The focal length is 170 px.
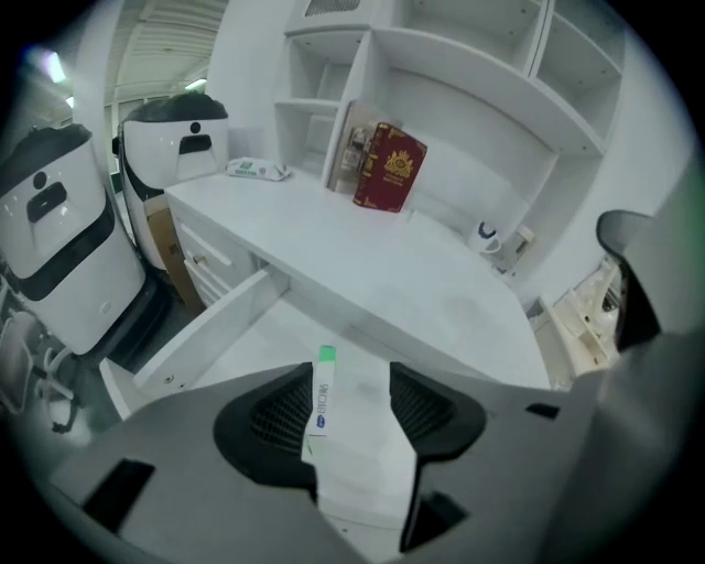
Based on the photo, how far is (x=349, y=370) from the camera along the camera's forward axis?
0.26 m

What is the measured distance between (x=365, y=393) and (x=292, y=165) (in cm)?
84.0

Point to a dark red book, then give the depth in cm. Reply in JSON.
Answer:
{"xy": [388, 167], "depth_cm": 39.0}

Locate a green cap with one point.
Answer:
(327,354)

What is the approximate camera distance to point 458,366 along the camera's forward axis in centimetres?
17.3

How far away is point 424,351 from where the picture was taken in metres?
0.18

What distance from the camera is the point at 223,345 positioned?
0.20 meters

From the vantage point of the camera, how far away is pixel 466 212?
21.55 inches

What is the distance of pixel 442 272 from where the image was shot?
1.002 feet

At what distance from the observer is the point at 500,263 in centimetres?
44.5

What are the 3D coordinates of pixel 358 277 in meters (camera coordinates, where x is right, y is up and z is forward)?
(0.009, 0.006, 0.220)

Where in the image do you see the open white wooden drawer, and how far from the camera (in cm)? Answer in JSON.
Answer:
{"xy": [209, 324], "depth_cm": 16.6}

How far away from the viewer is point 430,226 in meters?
0.51

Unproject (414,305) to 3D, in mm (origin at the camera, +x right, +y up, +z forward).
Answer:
(84, -32, 213)

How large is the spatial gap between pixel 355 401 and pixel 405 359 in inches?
5.01

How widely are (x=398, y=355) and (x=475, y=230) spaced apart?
45.9cm

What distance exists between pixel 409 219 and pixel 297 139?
0.58 m

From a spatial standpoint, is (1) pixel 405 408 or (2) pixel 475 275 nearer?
(1) pixel 405 408

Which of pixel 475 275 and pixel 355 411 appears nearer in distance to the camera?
pixel 355 411

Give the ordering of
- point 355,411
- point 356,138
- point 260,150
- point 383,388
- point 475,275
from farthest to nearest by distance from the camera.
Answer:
point 260,150
point 356,138
point 475,275
point 383,388
point 355,411
